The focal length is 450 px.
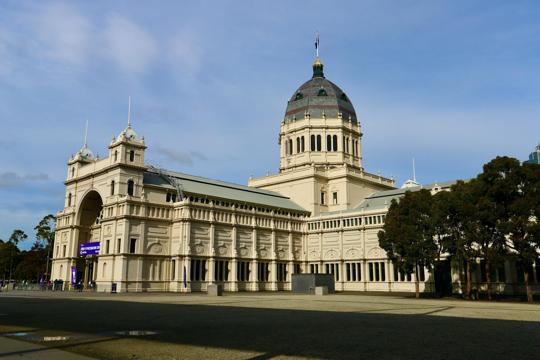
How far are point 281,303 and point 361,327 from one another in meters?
18.6

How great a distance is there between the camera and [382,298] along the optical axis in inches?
1969

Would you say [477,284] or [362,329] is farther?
[477,284]

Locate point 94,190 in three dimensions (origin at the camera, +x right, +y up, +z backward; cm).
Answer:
(-3072, -189, -7875)

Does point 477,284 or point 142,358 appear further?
point 477,284

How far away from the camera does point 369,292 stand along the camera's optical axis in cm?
7412

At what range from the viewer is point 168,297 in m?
49.1

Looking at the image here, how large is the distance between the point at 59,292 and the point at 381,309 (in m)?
50.8

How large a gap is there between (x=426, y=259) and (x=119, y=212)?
149ft

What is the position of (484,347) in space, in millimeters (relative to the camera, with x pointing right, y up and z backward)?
(7066, -5525, -14836)

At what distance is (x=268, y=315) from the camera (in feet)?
84.2

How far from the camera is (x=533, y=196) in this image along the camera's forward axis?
45.8 metres

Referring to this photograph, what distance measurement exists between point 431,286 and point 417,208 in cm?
2169

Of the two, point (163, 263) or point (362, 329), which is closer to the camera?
point (362, 329)

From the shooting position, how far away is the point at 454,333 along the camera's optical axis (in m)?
18.2

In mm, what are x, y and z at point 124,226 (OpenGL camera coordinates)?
(-21885, -7031, -67875)

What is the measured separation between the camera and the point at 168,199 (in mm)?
75500

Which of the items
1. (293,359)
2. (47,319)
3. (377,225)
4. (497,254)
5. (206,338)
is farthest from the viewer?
(377,225)

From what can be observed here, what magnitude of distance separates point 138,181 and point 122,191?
3.06m

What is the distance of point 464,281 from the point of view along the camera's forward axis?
67.6 meters

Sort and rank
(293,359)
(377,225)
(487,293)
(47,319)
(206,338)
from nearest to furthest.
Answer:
(293,359), (206,338), (47,319), (487,293), (377,225)

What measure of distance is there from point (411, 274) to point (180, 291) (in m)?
36.2

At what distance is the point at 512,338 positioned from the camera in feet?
56.0
